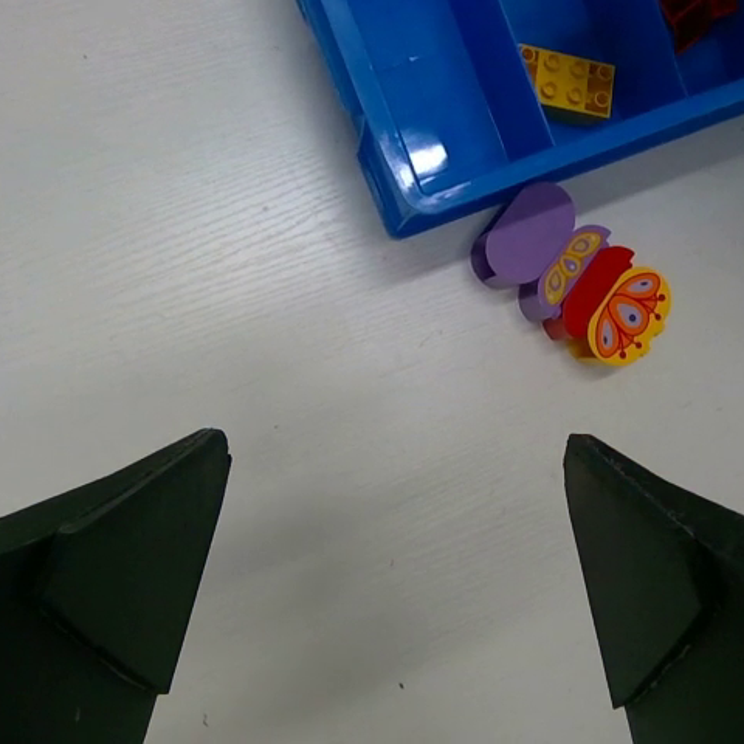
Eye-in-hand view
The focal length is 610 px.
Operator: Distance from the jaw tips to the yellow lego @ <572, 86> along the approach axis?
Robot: About 28 cm.
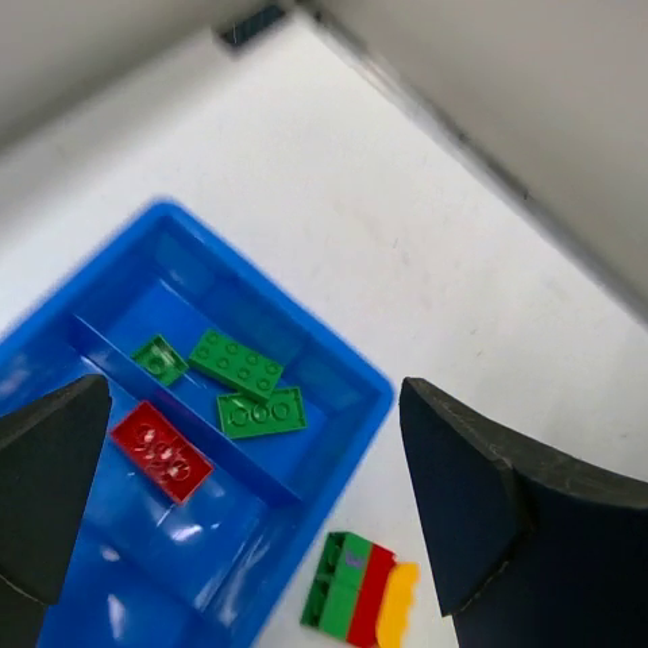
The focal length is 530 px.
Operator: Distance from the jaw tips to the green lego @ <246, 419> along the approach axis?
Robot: About 10 cm.
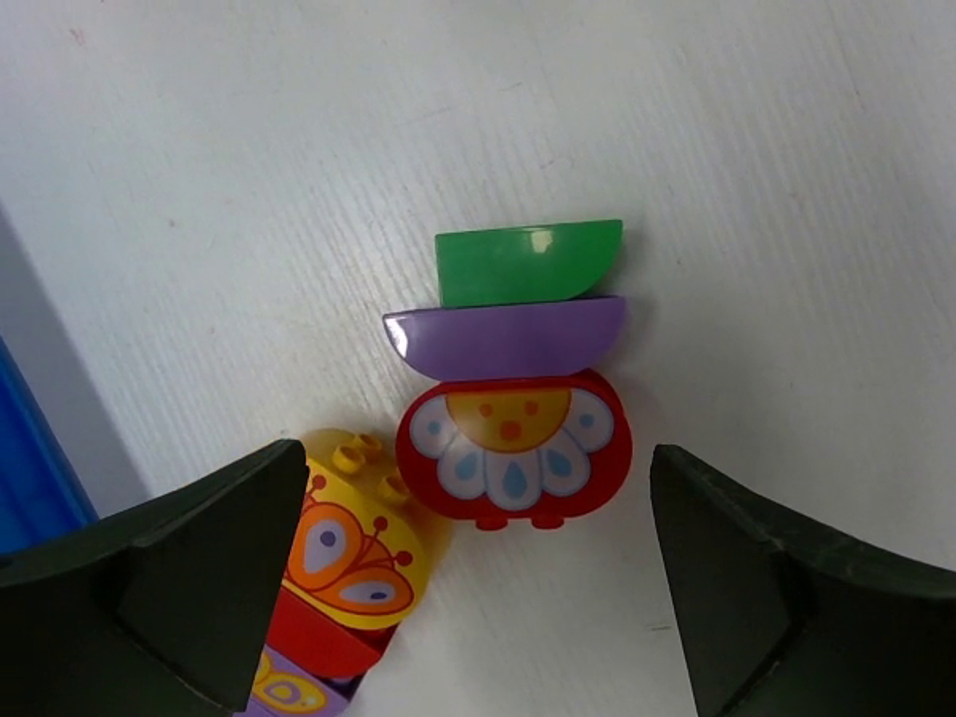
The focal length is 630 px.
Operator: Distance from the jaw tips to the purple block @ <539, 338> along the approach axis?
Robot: About 3 cm.
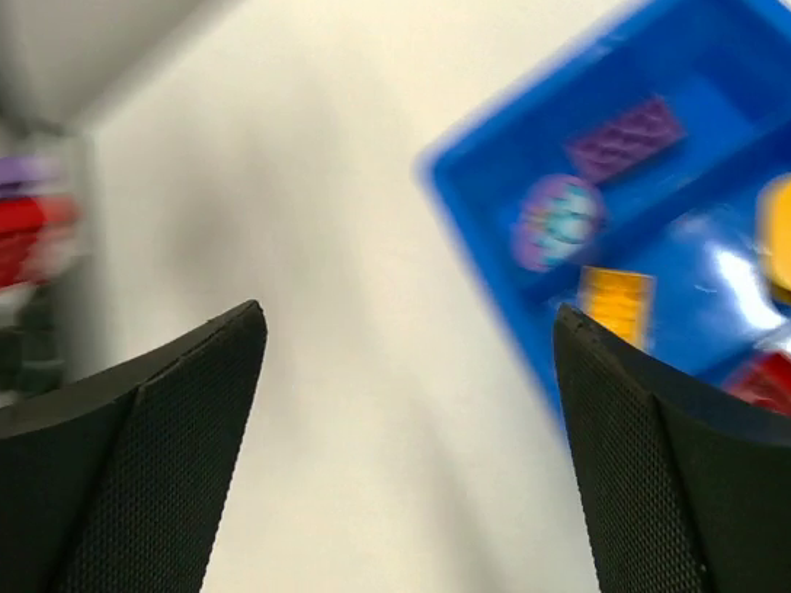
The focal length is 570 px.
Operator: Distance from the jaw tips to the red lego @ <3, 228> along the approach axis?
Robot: About 6 cm.
